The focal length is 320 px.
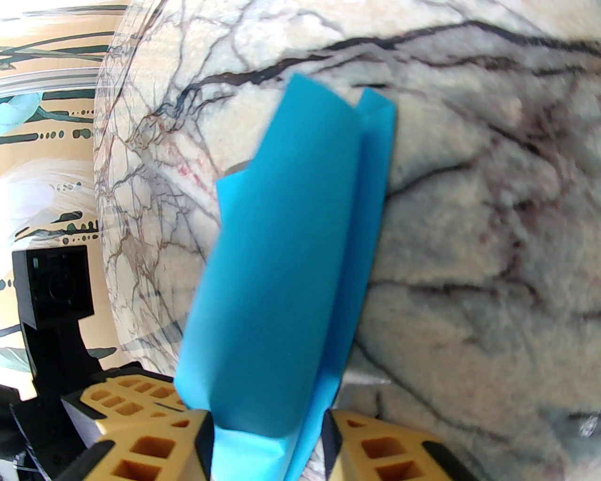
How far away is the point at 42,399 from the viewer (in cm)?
10.5

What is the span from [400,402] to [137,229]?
0.803 feet

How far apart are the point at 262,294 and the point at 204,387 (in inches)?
1.42

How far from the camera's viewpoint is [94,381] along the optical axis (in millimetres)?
129

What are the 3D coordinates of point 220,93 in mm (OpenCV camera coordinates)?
(-22, -64, 123)

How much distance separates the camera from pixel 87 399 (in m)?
0.10

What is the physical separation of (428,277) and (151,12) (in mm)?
278

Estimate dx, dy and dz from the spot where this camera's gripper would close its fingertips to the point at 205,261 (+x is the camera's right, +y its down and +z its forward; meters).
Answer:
(-0.035, -0.040, 0.065)

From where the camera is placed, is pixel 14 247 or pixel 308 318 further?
pixel 14 247

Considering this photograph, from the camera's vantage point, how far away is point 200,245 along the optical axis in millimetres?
158

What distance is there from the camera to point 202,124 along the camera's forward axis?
0.14 meters

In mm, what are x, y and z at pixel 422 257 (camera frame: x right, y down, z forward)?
(35, 3, 67)

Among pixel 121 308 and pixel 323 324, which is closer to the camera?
pixel 323 324

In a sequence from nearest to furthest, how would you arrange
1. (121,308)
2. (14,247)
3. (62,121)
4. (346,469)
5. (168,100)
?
(346,469), (168,100), (121,308), (14,247), (62,121)

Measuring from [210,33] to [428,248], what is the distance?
0.14 m

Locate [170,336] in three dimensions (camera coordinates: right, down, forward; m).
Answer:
(-0.080, 0.073, 0.231)

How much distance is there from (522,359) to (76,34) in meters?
0.59

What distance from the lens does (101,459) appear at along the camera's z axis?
0.184 ft

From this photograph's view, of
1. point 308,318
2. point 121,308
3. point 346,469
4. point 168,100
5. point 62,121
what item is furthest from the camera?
point 62,121

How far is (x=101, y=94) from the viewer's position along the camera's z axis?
396 mm

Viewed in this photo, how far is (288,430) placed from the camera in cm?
8.6

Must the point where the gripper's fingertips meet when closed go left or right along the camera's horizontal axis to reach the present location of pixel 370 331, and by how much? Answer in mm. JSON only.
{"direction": "right", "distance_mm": 25}

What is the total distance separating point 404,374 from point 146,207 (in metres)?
0.21

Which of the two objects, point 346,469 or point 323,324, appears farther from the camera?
point 323,324

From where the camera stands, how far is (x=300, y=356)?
83 millimetres

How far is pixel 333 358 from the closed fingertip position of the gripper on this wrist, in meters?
0.02

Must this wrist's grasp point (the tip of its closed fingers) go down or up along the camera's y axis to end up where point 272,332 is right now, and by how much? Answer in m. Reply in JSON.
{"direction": "up", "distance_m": 0.026}
